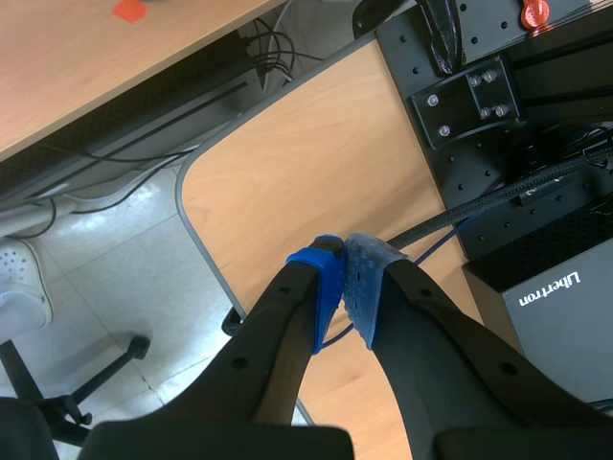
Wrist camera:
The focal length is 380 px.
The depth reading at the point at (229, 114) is 80.0 centimeters.
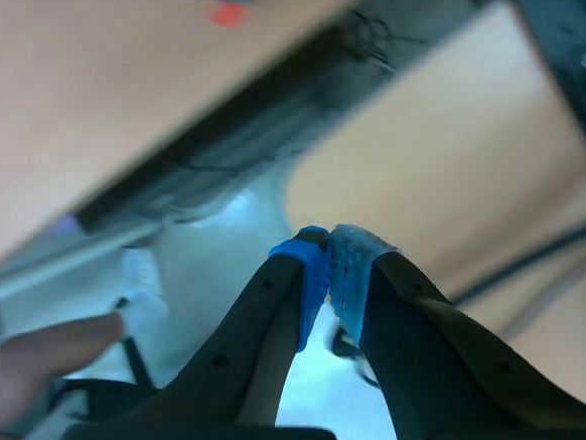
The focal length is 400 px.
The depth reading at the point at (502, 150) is 31.8 centimeters.
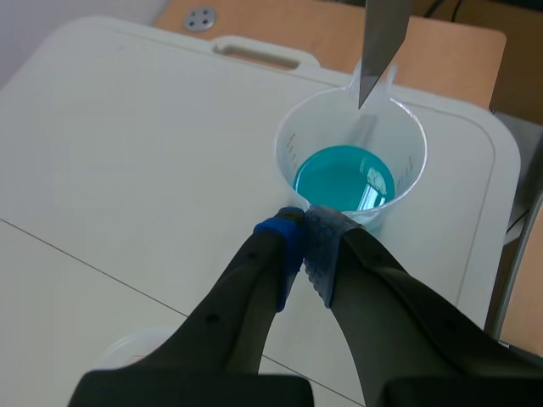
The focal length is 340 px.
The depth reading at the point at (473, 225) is 26.1 centimeters.
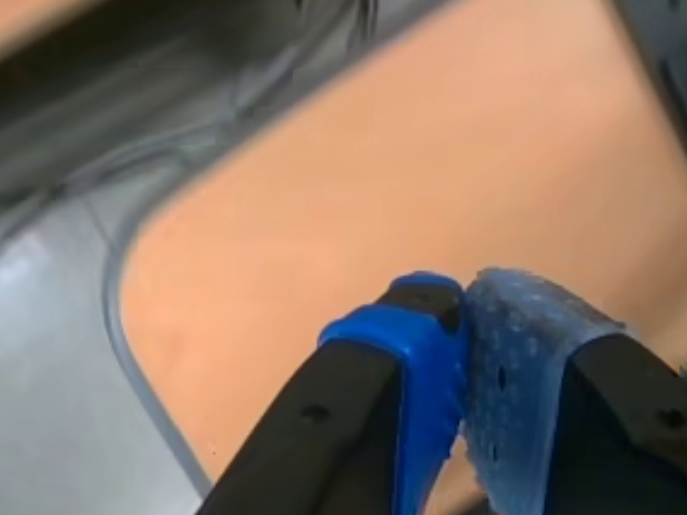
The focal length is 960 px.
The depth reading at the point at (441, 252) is 39.6 centimeters.
